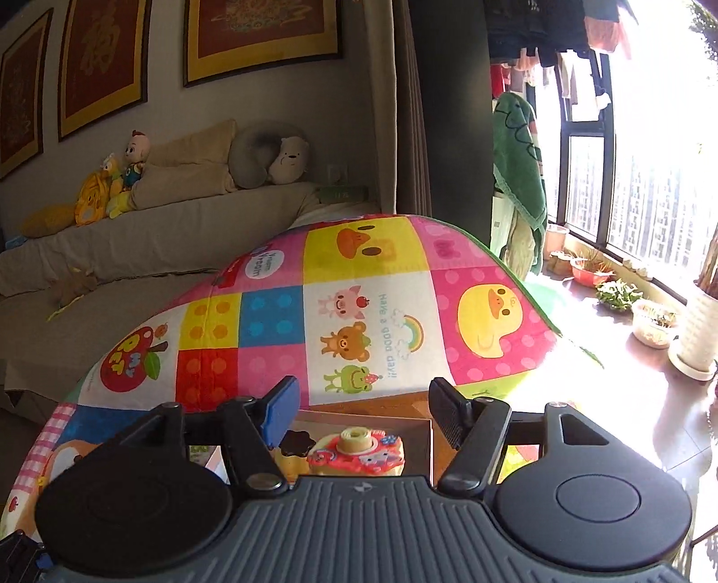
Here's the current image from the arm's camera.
farther from lens, the spot at (275, 497) or the sofa located at (135, 251): The sofa located at (135, 251)
the spot at (417, 132) z-depth: 72.6 centimetres
the spot at (516, 250) depth: 140.3 centimetres
the spot at (219, 229) distance from viewpoint: 111.1 centimetres
lens-to-spot at (370, 484) distance: 5.6 centimetres
